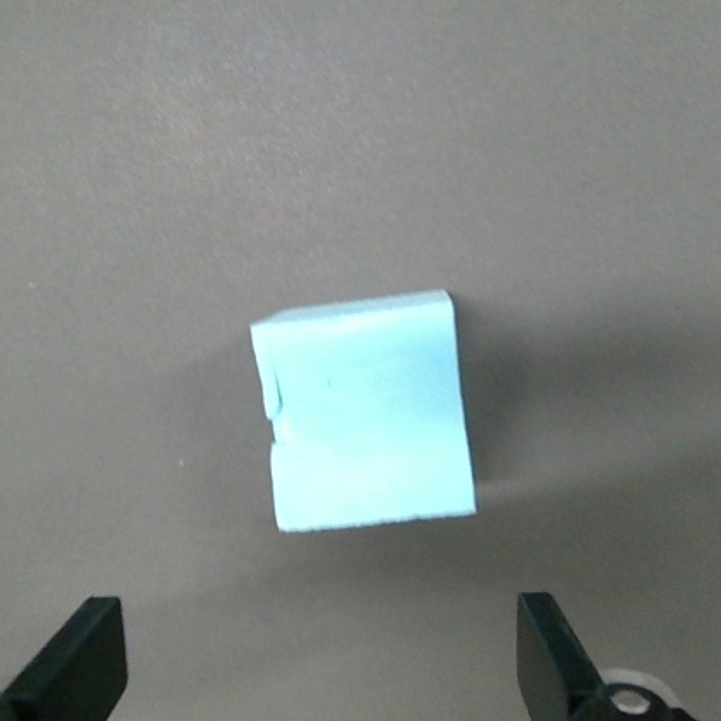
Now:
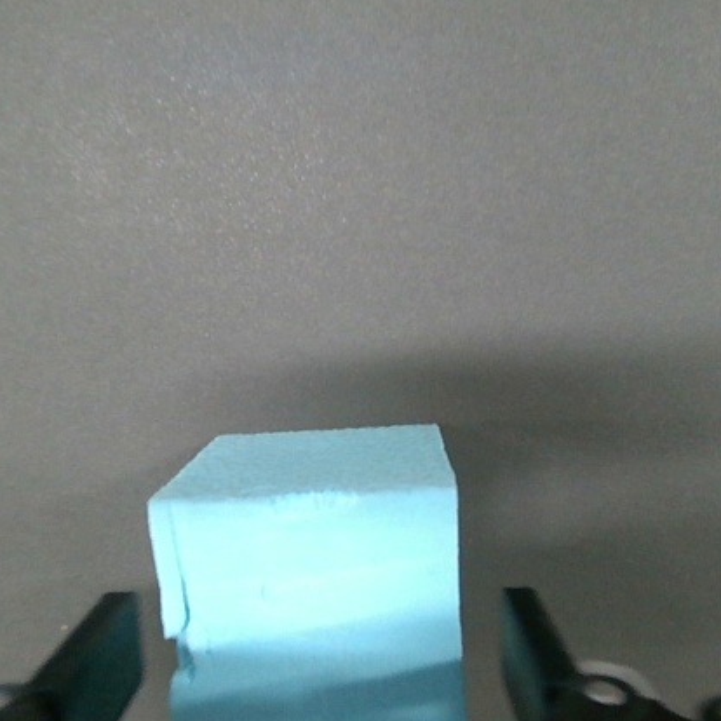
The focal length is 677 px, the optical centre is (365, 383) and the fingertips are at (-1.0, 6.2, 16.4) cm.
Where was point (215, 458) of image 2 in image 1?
[288, 314]
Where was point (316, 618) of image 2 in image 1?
[367, 397]
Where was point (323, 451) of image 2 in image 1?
[364, 306]
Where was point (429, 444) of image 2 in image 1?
[438, 295]
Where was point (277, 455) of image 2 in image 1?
[331, 308]
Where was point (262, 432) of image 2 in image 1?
[318, 304]
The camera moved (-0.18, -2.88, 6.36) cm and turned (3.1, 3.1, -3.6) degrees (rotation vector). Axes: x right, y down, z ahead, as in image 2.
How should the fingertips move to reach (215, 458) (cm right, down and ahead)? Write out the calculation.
Match in image 1: (288, 314)
Lens distortion: small
With the camera's turn undone = (288, 314) rotated by (-3.1, -3.1, 3.6) degrees = (254, 345)
Shift in y = 345 − 458 = -113 px
Pixels from centre = 345 − 383 = -38 px
Depth = (focal length × move down − pixels from centre × move ahead) / shift = (677 × (-2.88) − (-38) × 6.36) / (-113) = (-1949.76 − (-241.68)) / (-113) = -1708.08 / (-113) = 15.1 cm
Right of the camera = (x − centre x) × depth / focal length = (215 − 365) × 15.1 / 677 = -3.3 cm
Down from the camera = (y − centre y) × depth / focal length = (458 − 383) × 15.1 / 677 = 1.7 cm
Offset = (right, down, depth) − fingertips = (-3.3, 1.7, 15.1) − (-1.0, 6.2, 16.4) = (-2.3, -4.5, -1.3) cm
If I closed now, would that point be between the fingertips? no
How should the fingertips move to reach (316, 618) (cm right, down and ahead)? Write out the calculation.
Match in image 1: (367, 397)
Lens distortion: small
With the camera's turn undone = (367, 397) rotated by (-3.1, -3.1, 3.6) degrees = (328, 433)
Shift in y = 433 − 618 = -185 px
Pixels from centre = 433 − 383 = 50 px
Depth = (focal length × move down − pixels from centre × move ahead) / shift = (677 × (-2.88) − 50 × 6.36) / (-185) = (-1949.76 − 318) / (-185) = -2267.76 / (-185) = 12.3 cm
Right of the camera = (x − centre x) × depth / focal length = (316 − 365) × 12.3 / 677 = -0.9 cm
Down from the camera = (y − centre y) × depth / focal length = (618 − 383) × 12.3 / 677 = 4.3 cm
Offset = (right, down, depth) − fingertips = (-0.9, 4.3, 12.3) − (-1.0, 6.2, 16.4) = (0.1, -1.9, -4.1) cm
If I closed now, would that point be between the fingertips? no
